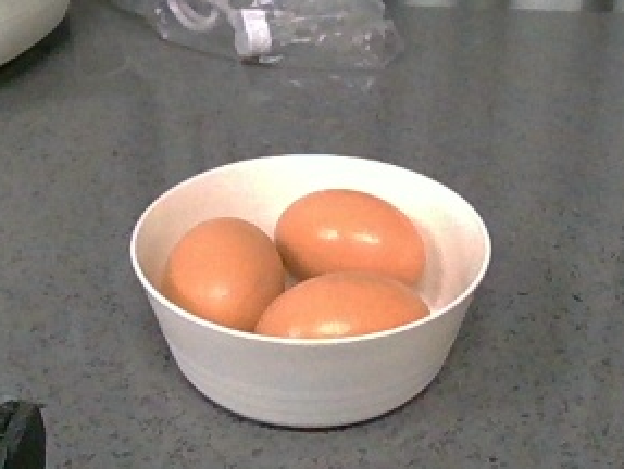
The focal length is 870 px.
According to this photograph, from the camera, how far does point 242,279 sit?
11.21 inches

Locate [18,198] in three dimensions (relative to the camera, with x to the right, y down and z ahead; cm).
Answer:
(-14.1, -1.7, 41.5)

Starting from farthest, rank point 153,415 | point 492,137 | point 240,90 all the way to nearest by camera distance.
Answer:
point 240,90 > point 492,137 > point 153,415

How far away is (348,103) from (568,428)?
0.29 meters

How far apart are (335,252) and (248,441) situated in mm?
75

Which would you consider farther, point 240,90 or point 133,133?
point 240,90

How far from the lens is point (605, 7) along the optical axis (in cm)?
71.0

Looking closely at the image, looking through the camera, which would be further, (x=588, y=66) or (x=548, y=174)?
(x=588, y=66)

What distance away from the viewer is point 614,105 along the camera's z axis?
0.52 meters

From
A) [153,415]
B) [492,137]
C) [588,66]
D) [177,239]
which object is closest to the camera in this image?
[153,415]

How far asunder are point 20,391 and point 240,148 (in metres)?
0.21

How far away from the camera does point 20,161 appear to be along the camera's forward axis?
451 millimetres

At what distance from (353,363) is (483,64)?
0.39 m

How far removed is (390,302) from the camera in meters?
0.27

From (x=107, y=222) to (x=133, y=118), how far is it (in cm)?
12.4

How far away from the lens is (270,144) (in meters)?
0.47

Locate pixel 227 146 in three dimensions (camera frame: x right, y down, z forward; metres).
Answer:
(-0.046, -0.047, 0.467)

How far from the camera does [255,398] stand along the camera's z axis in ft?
0.88

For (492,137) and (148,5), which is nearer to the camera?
(492,137)

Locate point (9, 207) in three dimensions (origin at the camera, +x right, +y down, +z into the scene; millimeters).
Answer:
(-142, -13, 407)

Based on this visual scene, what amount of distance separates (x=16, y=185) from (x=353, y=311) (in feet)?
0.76

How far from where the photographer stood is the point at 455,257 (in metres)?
0.31

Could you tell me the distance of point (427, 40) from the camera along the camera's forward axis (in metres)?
0.63
